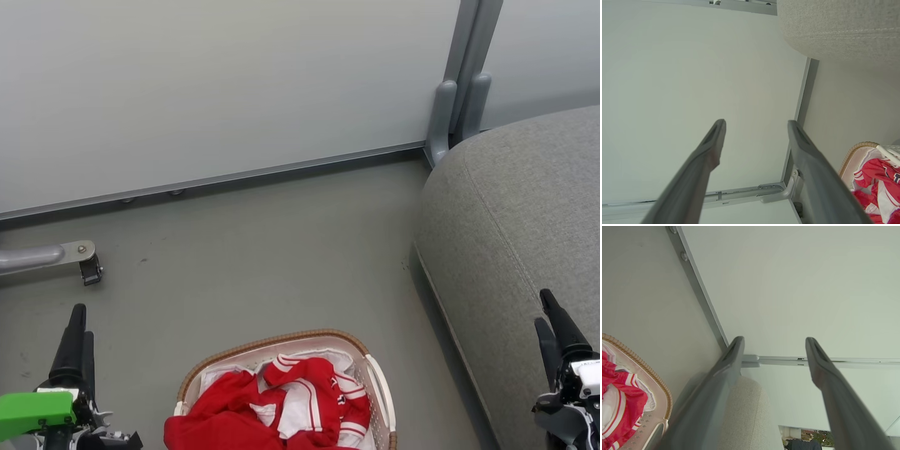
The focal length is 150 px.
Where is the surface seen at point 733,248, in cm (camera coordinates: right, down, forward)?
(-6.1, -33.3, 57.7)

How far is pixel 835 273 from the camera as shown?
0.531m

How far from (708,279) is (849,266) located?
560 millimetres

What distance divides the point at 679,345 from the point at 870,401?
3.939 feet

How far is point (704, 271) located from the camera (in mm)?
664

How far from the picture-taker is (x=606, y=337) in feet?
0.989

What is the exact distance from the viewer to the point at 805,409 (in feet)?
3.712

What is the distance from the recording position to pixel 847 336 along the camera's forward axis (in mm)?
674

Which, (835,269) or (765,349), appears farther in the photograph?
(765,349)

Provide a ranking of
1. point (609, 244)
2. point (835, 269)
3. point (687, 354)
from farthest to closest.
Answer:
point (687, 354), point (835, 269), point (609, 244)

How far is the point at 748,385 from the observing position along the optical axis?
0.660 metres

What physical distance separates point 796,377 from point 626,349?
33.24 inches

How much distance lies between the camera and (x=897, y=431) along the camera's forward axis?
103.6cm

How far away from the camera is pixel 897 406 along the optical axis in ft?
2.857

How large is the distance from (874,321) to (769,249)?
20.94 inches

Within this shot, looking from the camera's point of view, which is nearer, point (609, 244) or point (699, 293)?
point (609, 244)

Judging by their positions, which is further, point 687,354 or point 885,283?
point 687,354

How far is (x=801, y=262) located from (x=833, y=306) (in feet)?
0.752

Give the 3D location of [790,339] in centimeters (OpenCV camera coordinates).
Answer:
(21.0, 0.9, 77.7)

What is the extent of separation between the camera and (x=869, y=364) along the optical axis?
726mm

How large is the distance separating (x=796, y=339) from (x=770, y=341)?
137 mm

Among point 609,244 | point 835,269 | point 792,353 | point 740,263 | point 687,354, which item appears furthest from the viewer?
point 792,353

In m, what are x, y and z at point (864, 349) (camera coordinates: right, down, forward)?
(0.574, 0.058, 0.690)
